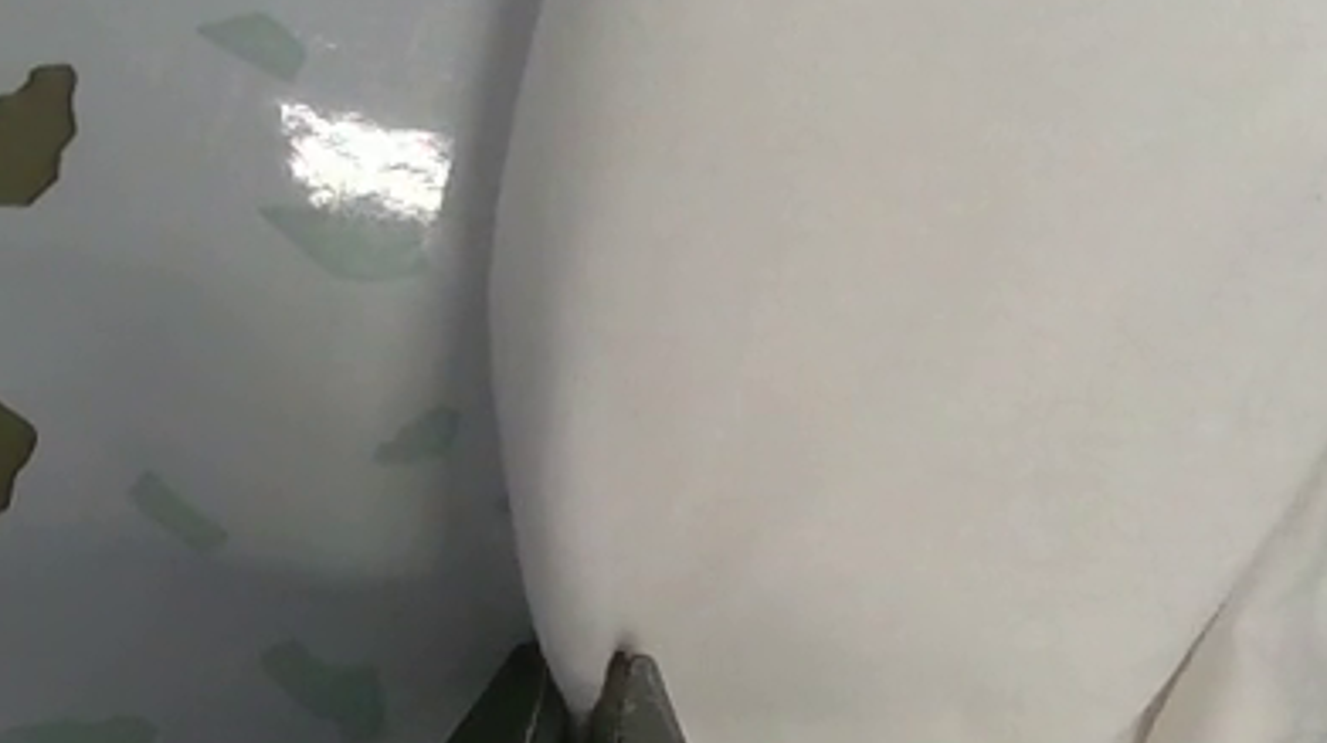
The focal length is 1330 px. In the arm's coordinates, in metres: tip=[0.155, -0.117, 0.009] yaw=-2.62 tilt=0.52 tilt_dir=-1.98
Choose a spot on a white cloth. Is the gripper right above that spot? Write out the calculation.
White cloth: at (1060, 18)
Spot straight below the gripper: (580, 664)
Error right in the image ≈ 0.054 m
Error up in the image ≈ 0.067 m
Image right, in the arm's axes = (cos(yaw), sin(yaw)) = (cos(-2.62), sin(-2.62)) = (-0.867, -0.498)
Image up, in the arm's axes = (-sin(yaw), cos(yaw)) = (0.498, -0.867)
Move = error right × image right + error up × image up = 0.054 × (-0.867, -0.498) + 0.067 × (0.498, -0.867) = (-0.013, -0.085) m
New position = tip + move = (0.155, -0.117) + (-0.013, -0.085) = (0.142, -0.202) m
Length of the move = √((-0.013)² + (-0.085)²) = 0.086 m
Lined up (within 0.02 m)? 0.086 ≥ 0.02, so no
